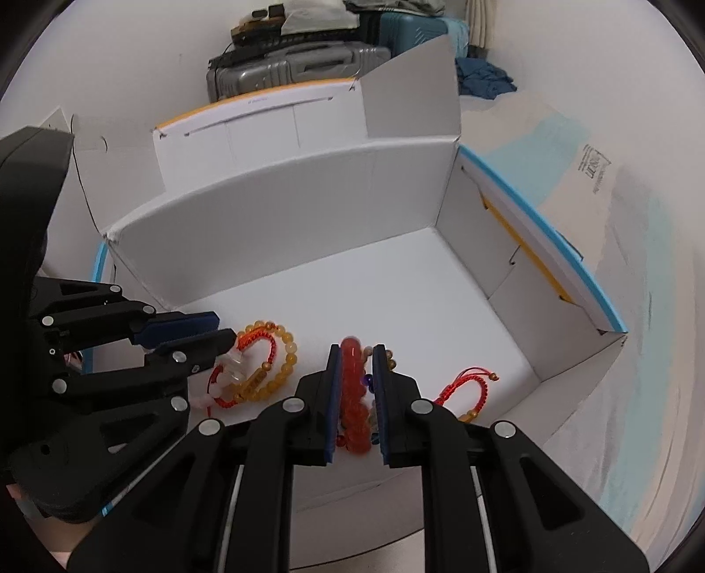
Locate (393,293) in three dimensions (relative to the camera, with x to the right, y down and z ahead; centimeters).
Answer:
(3.4, 0.6, 26.8)

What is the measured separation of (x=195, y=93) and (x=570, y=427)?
1.001 m

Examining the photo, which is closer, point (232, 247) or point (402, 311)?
point (232, 247)

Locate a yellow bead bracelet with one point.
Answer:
(287,357)

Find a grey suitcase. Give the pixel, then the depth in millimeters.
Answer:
(287, 66), 407 millimeters

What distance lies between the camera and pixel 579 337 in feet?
0.535

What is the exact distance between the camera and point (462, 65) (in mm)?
638

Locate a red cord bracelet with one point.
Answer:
[467,388]

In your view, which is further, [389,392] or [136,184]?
[136,184]

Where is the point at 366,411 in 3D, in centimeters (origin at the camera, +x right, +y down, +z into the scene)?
(0.3, 6.2, 12.7)

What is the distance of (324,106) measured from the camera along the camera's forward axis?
0.361 metres

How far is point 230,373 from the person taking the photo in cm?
19.9

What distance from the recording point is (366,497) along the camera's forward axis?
0.153 m

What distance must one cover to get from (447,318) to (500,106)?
0.782 meters

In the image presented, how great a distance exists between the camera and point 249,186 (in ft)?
0.613

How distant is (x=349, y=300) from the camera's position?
0.262 m

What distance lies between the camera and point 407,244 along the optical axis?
0.303 metres

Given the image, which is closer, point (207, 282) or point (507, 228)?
point (507, 228)

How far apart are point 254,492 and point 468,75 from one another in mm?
1036

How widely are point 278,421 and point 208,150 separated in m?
0.407
